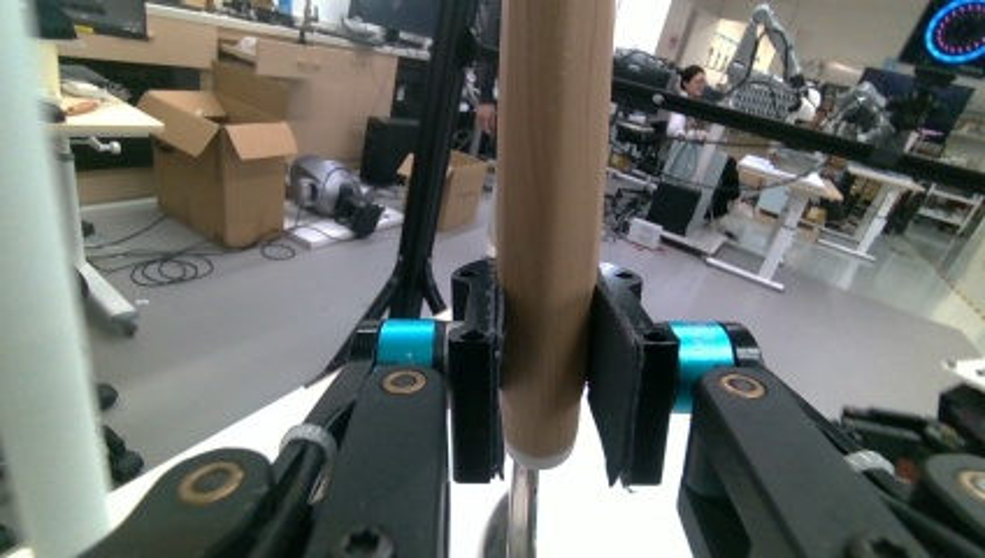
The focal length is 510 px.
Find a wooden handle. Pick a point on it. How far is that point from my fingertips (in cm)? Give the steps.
Where the fingertips would meet: pixel (535, 311), depth ≈ 11.4 cm
Wooden handle: pixel (556, 45), depth ≈ 7.9 cm
Ahead = object depth − fingertip depth = 7.9 − 11.4 = -3.5 cm
Right of the fingertips ≈ 0.0 cm
Down from the fingertips ≈ -4.4 cm
Straight-line distance = √(ahead² + right² + down²) = √((-3.5)² + 0.0² + (-4.4)²) = 5.6 cm
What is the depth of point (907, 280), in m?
3.92
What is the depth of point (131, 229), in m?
2.07
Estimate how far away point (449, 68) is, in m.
1.33
